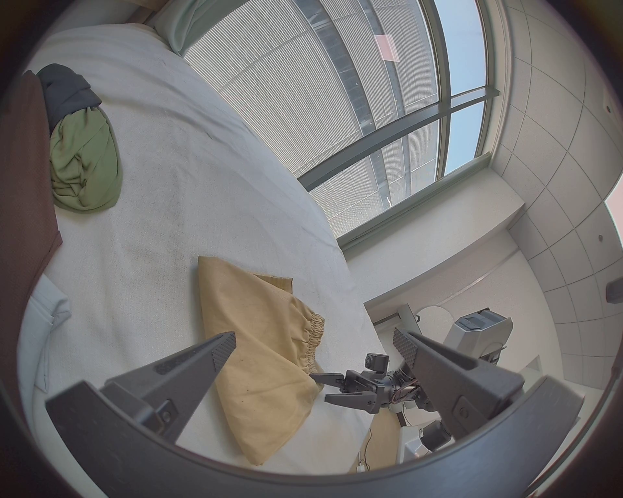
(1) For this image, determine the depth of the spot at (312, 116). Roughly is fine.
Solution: 103 cm
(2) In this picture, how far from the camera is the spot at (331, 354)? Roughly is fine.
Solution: 39 cm
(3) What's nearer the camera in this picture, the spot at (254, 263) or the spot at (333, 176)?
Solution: the spot at (254, 263)
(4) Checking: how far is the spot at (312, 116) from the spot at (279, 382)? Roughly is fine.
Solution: 141 cm
